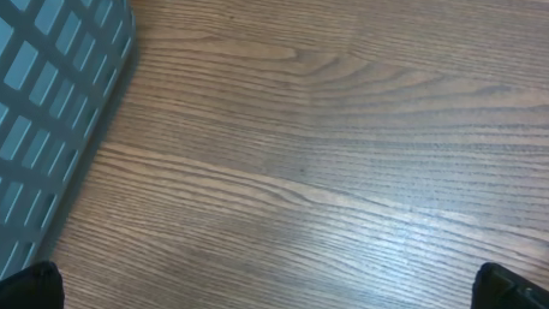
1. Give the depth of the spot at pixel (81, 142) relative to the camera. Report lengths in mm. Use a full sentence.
The photo places the spot at pixel (81, 142) at a depth of 292 mm.
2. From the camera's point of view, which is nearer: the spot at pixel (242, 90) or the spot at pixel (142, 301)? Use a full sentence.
The spot at pixel (242, 90) and the spot at pixel (142, 301) differ in depth, and the closer of them is the spot at pixel (142, 301).
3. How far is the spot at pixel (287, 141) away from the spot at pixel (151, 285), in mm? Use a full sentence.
The spot at pixel (151, 285) lies at a distance from the spot at pixel (287, 141) of about 161 mm.
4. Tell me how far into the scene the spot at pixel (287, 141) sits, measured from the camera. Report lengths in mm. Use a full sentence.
In camera coordinates, the spot at pixel (287, 141) has a depth of 336 mm.
